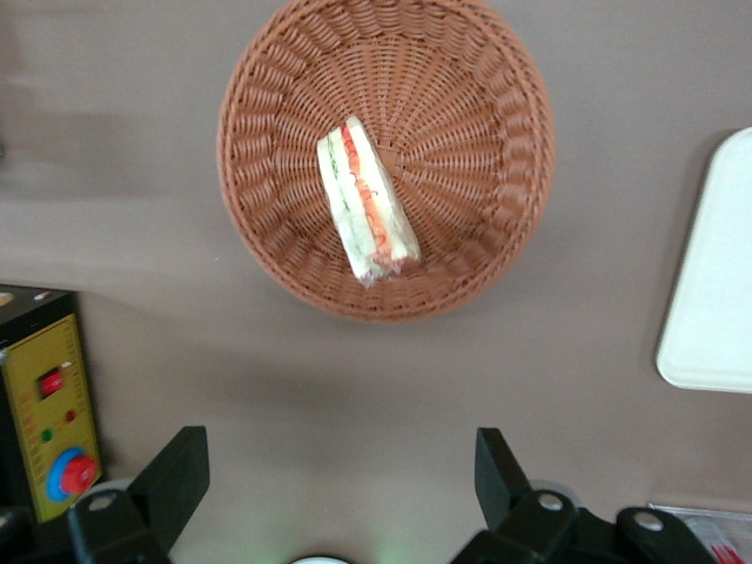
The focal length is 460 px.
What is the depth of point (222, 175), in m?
0.41
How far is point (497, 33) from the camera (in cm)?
35.9
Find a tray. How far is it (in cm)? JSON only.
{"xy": [718, 282], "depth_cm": 45.6}
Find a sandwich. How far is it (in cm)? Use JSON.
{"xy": [366, 200], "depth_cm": 37.5}
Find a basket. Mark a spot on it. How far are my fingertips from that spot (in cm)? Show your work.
Where the fingertips would meet: at (345, 434), depth ≈ 16.3 cm
Basket: at (495, 118), depth ≈ 42.0 cm
Ahead = object depth - fingertip depth = 42.0 - 16.3 = 25.7 cm
Right of the fingertips ≈ 11.9 cm
Down from the fingertips ≈ -21.0 cm
Distance = √(ahead² + right² + down²) = √(25.7² + 11.9² + (-21.0)²) = 35.3 cm
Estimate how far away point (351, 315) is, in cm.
44.9
